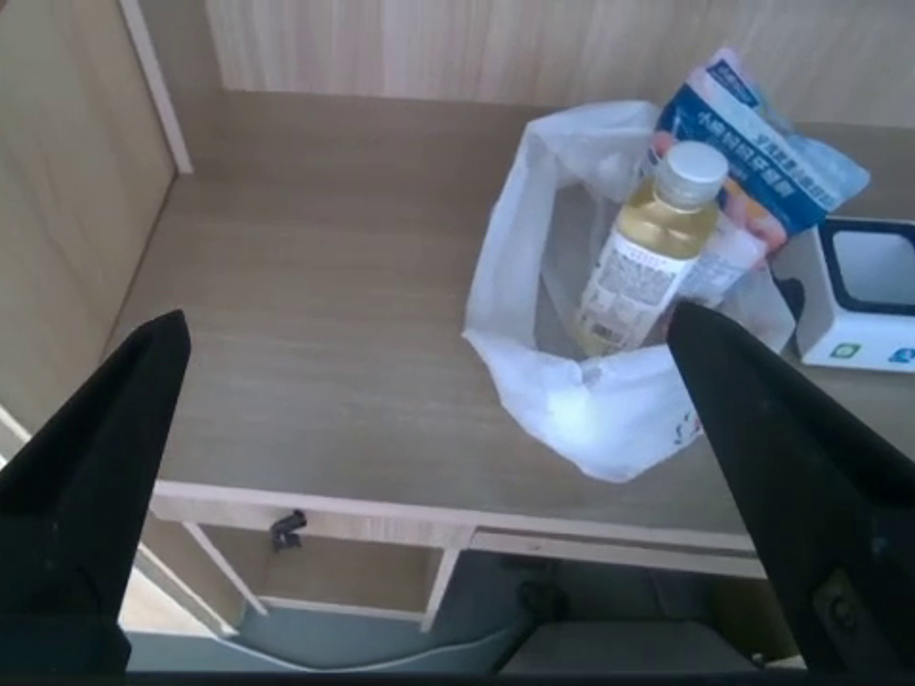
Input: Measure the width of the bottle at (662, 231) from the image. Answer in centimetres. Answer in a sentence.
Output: A grasp on the bottle at (662, 231) requires a jaw opening of about 5.9 centimetres.
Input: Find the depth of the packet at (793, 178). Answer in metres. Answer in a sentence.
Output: Looking through the camera, the packet at (793, 178) is about 0.445 metres away.
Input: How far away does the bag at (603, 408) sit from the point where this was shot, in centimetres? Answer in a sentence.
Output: In camera coordinates, the bag at (603, 408) has a depth of 39.1 centimetres.
